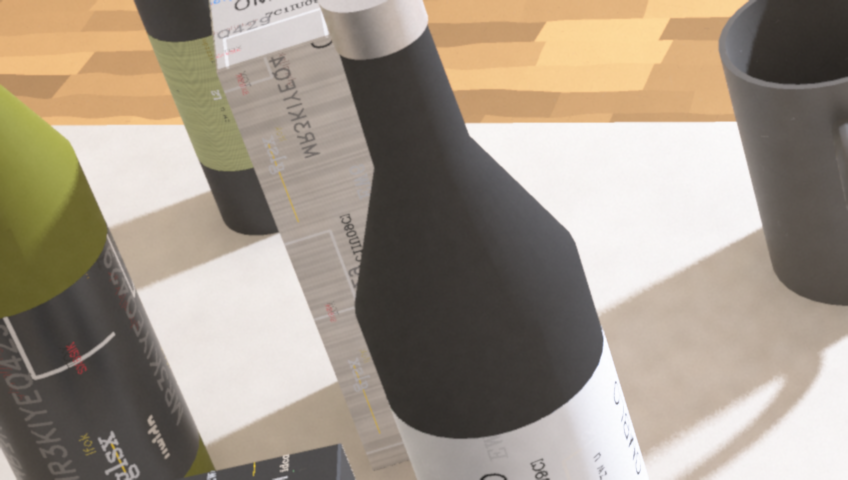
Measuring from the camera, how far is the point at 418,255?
0.76 meters

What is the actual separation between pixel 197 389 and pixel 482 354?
0.36 m

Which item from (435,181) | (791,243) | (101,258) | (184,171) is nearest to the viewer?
(435,181)

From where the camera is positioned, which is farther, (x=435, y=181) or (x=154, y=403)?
(x=154, y=403)

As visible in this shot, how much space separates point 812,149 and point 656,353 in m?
0.12

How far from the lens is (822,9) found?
1.03m

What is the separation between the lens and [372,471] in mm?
1026

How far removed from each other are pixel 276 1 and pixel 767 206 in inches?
9.09

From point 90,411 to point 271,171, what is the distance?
0.390 feet

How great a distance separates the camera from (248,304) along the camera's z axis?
1.15 meters

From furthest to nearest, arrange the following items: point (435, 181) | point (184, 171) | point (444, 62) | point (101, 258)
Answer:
point (444, 62)
point (184, 171)
point (101, 258)
point (435, 181)

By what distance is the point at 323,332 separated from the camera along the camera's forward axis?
0.98 metres

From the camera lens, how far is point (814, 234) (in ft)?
3.31

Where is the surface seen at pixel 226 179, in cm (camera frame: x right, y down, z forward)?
(-9.6, -2.9, 117.6)

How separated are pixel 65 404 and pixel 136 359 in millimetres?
34

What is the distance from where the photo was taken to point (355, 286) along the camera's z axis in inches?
38.24

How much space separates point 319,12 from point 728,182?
27.3 cm

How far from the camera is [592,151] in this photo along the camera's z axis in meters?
1.17

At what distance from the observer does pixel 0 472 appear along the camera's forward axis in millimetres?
1098

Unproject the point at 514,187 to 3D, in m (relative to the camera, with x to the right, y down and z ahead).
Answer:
(0.029, -0.017, 0.775)

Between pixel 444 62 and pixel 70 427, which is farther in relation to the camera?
pixel 444 62

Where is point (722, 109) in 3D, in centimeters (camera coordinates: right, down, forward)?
(28.5, -12.5, 232.4)

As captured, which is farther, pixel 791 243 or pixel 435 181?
pixel 791 243
